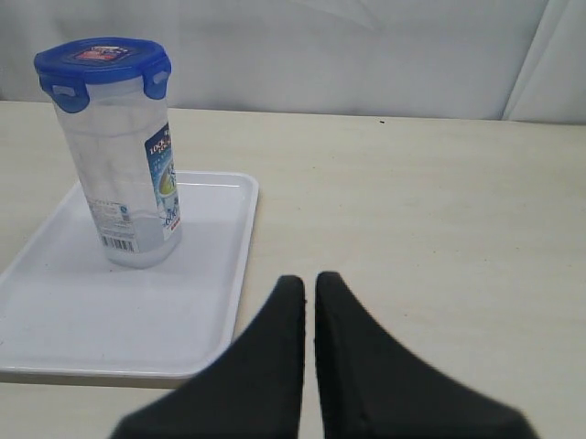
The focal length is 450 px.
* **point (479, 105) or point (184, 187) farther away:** point (479, 105)
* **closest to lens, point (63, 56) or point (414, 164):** point (63, 56)
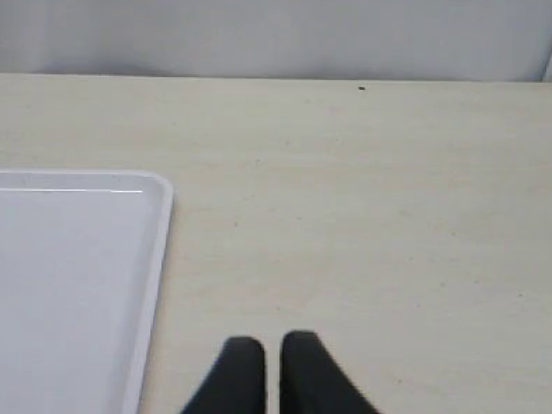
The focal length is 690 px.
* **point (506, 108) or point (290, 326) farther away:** point (506, 108)
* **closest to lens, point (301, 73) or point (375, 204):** point (375, 204)
